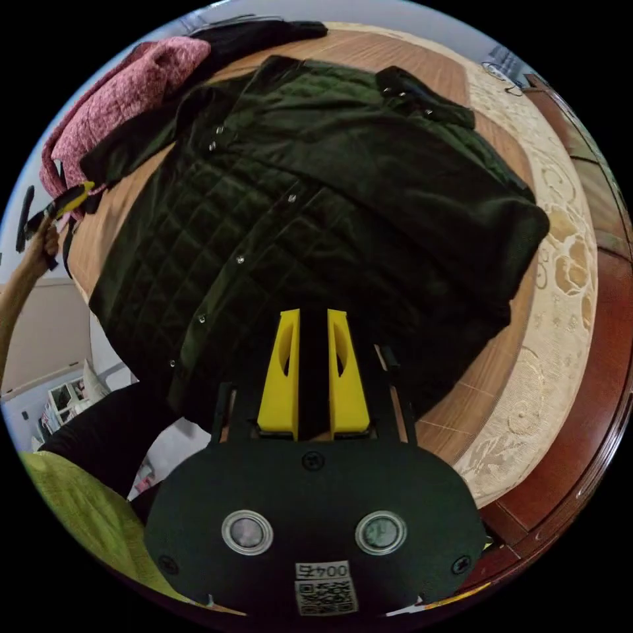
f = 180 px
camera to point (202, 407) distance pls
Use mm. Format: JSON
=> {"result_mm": 210}
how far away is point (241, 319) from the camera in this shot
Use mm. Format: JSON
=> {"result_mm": 191}
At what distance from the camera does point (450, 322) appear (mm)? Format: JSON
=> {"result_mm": 169}
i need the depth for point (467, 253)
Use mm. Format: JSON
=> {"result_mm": 151}
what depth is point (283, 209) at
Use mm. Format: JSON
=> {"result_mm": 175}
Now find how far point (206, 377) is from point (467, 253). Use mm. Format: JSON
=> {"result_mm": 342}
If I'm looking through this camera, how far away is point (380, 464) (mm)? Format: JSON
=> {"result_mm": 42}
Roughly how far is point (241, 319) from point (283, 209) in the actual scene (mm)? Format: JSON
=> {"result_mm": 129}
